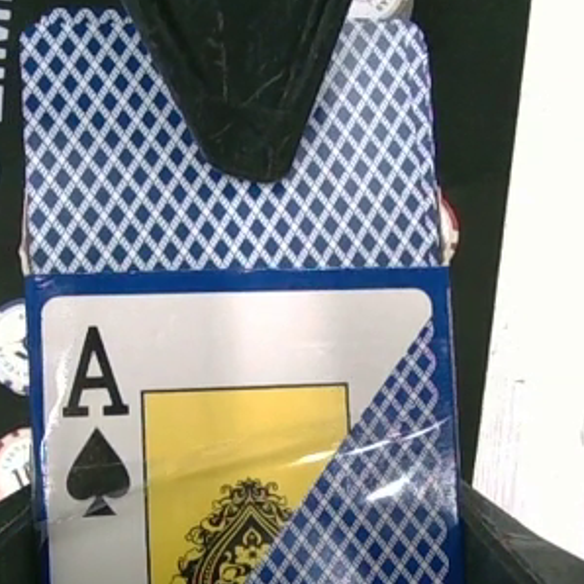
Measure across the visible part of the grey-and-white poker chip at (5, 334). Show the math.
Actual size ≈ 3.5 cm
Endpoints: (5, 304), (5, 387)
Size in pixels = 387 - 304 = 83 px
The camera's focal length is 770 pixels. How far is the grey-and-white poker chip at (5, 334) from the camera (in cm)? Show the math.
Depth = focal length * actual size / size in pixels = 770 * 3.5 / 83 = 32.5 cm
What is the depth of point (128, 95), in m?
0.120
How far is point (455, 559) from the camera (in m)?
0.117
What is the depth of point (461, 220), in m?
0.337
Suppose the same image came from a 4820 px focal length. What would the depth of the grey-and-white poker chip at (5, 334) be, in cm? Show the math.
Depth = focal length * actual size / size in pixels = 4820 * 3.5 / 83 = 203.3 cm
